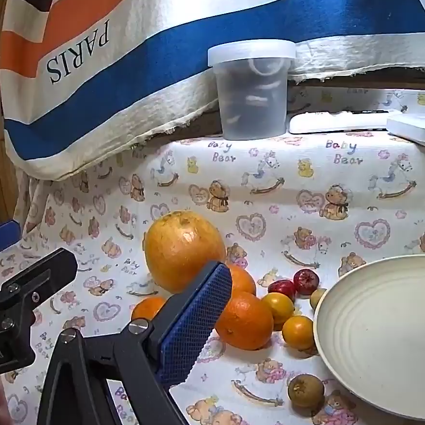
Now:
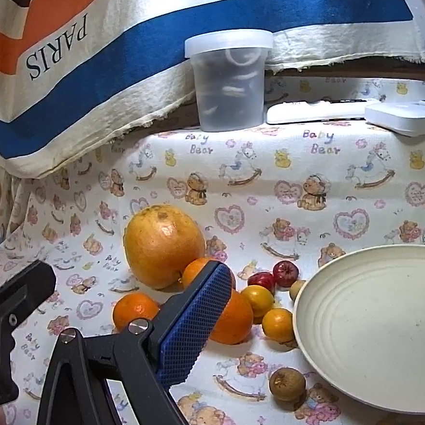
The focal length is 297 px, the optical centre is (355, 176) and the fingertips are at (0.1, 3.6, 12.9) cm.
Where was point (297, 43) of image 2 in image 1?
[319, 54]
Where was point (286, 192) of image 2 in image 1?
[308, 201]
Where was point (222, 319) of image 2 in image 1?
[242, 326]
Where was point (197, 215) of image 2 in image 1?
[218, 222]
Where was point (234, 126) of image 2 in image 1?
[257, 135]
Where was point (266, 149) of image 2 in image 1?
[289, 158]
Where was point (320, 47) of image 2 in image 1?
[342, 58]
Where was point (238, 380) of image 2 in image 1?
[256, 385]
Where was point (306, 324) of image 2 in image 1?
[326, 332]
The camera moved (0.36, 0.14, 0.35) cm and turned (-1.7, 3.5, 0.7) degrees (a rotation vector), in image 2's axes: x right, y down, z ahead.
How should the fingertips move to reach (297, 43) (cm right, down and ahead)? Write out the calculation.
Match in image 1: (319, 54)
Lens distortion: too large to triangulate
Estimated depth ~ 30.1 cm
Right of the camera ~ -6.4 cm
Down from the camera ~ -14.7 cm
Offset = (right, down, depth) - fingertips = (-6.4, -14.7, 30.1) - (0.1, 3.6, 12.9) = (-6.5, -18.3, 17.2) cm
Is that point where the fingertips would close? no
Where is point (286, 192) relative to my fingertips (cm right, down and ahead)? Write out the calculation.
Match in image 1: (308, 201)
Lens distortion: small
Without the rotation = (308, 201) rotated by (1.7, -3.5, -0.7) degrees = (290, 193)
Shift in x = 290 - 286 = 4 px, too small to triangulate
Estimated depth ~ 29.6 cm
Right of the camera = (x - centre x) * depth / focal length = (286 - 355) * 29.6 / 297 = -6.9 cm
Down from the camera = (y - centre y) * depth / focal length = (192 - 176) * 29.6 / 297 = 1.6 cm
Offset = (right, down, depth) - fingertips = (-6.9, 1.6, 29.6) - (0.1, 3.6, 12.9) = (-7.0, -2.0, 16.7) cm
Is that point where the fingertips would close? no
